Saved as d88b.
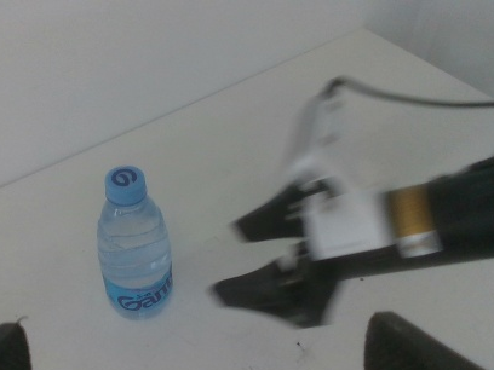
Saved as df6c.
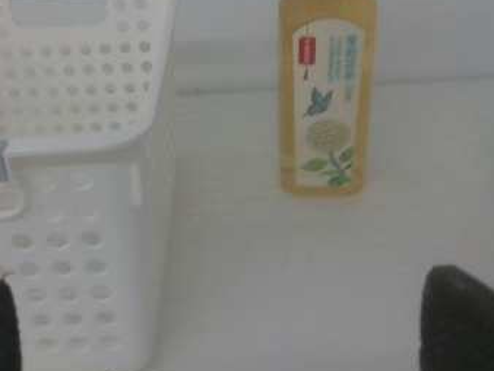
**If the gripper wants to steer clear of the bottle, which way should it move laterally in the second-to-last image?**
right

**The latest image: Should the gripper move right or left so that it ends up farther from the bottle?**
left

